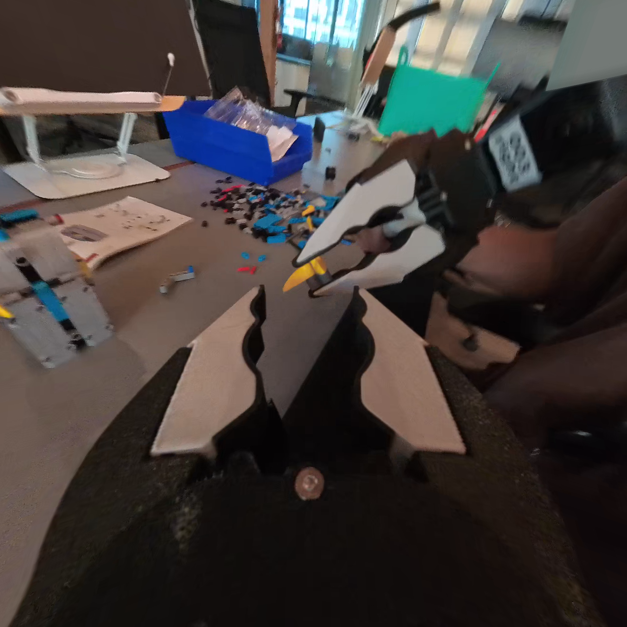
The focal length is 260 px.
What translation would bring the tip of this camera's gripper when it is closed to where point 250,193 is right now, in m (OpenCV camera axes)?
(-0.132, -0.236, 0.396)

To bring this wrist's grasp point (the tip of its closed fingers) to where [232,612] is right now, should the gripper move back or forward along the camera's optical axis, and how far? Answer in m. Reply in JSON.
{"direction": "back", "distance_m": 0.115}

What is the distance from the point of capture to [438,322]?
1146mm

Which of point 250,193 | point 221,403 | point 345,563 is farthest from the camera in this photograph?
point 250,193

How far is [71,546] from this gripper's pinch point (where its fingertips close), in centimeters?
12.7

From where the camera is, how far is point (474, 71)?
4375mm

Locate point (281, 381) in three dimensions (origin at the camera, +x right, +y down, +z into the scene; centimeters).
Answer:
(-3.1, 6.7, 26.0)

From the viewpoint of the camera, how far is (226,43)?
135.5 cm

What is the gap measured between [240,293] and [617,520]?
36.2cm

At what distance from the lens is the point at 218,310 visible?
1.026 feet

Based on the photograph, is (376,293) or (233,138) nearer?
(376,293)

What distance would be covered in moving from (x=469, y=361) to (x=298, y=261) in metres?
1.213

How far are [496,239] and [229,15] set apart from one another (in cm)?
186.0

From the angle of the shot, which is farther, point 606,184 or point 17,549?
point 606,184

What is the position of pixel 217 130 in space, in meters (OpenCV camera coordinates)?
(-0.203, -0.386, 0.554)

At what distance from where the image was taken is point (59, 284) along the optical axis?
208 mm

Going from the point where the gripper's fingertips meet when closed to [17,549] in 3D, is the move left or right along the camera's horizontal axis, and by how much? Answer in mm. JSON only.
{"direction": "left", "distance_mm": 174}

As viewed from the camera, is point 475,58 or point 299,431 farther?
point 475,58

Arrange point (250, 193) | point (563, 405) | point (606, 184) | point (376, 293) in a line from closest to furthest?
point (563, 405), point (376, 293), point (250, 193), point (606, 184)

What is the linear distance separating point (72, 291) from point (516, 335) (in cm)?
51.9

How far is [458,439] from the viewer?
6.4cm

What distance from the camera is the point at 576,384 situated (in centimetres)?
20.4

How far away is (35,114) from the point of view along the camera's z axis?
359mm

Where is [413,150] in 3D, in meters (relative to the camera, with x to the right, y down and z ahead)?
(0.066, -0.108, 0.175)

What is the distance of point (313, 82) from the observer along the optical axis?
497.2 centimetres

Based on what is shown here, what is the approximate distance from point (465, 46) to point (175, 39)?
6700 mm

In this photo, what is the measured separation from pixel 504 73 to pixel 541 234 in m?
5.903
